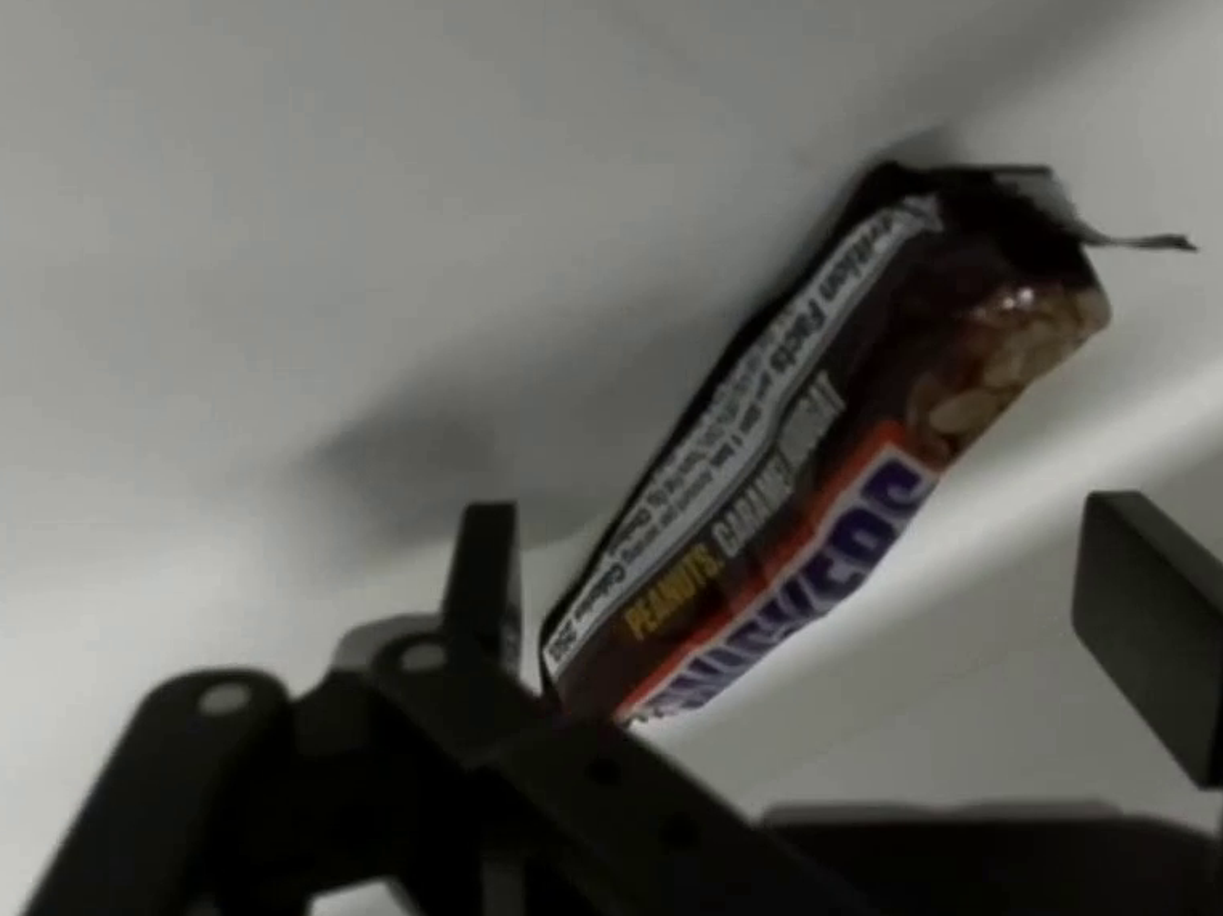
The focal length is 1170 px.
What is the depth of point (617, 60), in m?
0.113
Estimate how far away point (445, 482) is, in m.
0.159
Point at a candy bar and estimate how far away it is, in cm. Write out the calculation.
Pixel: (780, 498)
Endpoints: (733, 338), (916, 513)
Span in the image = √((916 − 733)² + (513 − 338)²) = 253 px
Real span ≈ 3.3 cm
Distance = focal length × real span / span in the image = 1170 × 3.3 / 253 = 15.3 cm
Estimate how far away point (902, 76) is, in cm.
13.0
